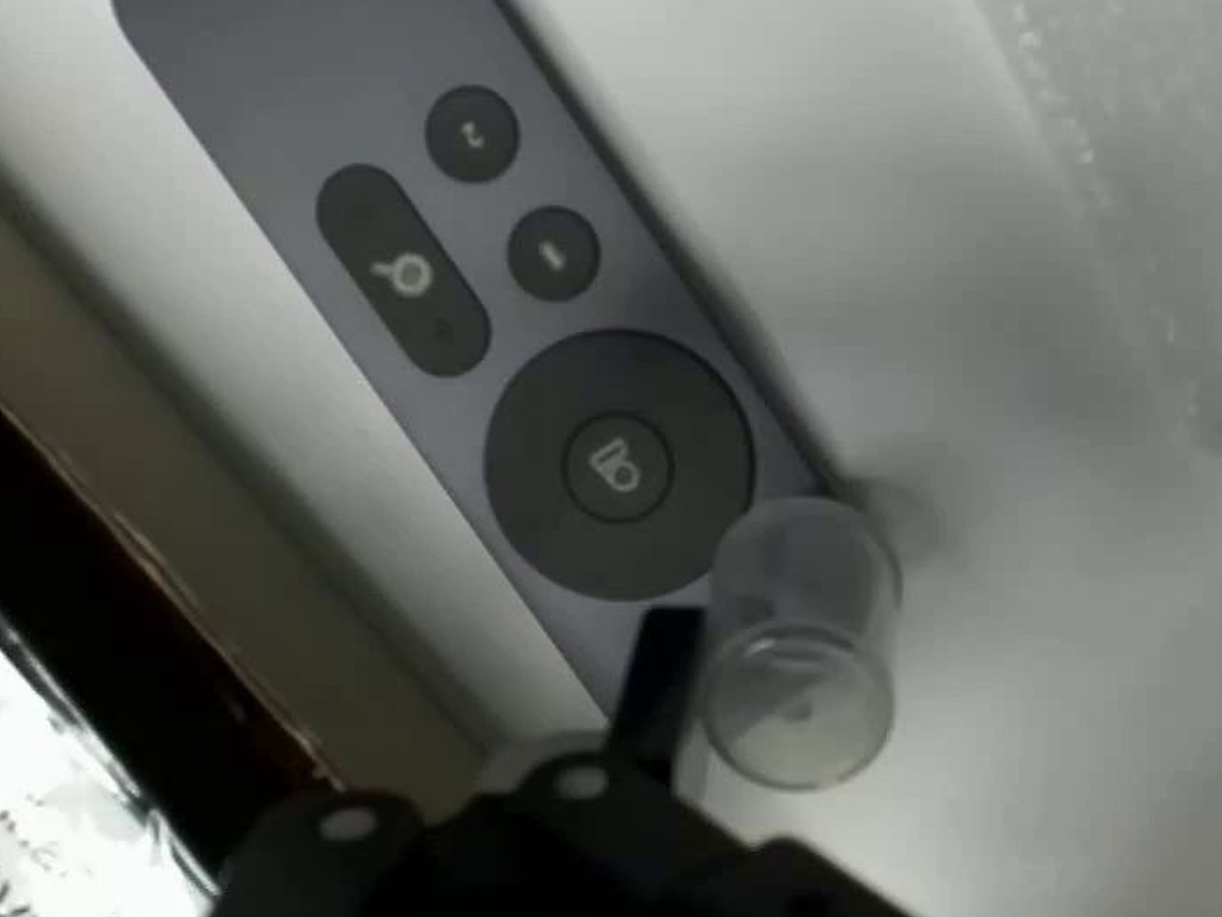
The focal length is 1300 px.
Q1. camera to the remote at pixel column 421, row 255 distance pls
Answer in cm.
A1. Depth: 18cm.

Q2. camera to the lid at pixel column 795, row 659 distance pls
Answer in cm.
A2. Depth: 14cm.

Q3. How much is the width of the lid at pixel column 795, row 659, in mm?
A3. About 21mm across.

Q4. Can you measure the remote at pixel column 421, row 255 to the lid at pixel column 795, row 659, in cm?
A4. Estimated: 8cm.

